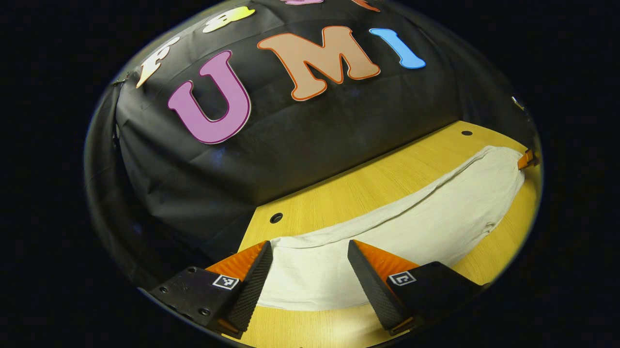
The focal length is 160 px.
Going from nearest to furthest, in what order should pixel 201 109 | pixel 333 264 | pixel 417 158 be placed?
pixel 333 264, pixel 201 109, pixel 417 158

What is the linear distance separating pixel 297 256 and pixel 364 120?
1.620ft

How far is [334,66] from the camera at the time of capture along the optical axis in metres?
0.354

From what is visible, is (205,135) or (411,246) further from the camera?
(205,135)

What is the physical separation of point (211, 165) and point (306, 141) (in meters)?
0.342

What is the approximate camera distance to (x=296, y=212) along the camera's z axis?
473mm

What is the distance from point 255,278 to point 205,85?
0.536 metres

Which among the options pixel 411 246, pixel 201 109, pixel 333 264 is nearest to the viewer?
pixel 411 246

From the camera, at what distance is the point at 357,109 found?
17.30 inches

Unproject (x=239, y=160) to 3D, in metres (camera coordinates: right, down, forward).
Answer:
(-0.236, -0.065, 0.479)

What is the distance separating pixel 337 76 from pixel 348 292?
0.601 m

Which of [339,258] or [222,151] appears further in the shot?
[222,151]

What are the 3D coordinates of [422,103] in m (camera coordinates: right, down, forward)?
(0.446, -0.337, 0.427)

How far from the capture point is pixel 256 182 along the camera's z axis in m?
0.540

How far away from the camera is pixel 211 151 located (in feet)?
1.428

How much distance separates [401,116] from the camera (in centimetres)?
45.9

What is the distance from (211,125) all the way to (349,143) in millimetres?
460

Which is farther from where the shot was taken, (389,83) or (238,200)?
(238,200)

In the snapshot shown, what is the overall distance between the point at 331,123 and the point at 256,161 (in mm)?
281

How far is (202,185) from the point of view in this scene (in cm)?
48.6

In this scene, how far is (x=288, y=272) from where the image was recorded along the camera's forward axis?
272 mm

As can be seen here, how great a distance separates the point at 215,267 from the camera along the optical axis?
8.0cm

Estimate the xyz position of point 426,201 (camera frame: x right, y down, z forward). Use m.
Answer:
(0.252, 0.059, 0.261)
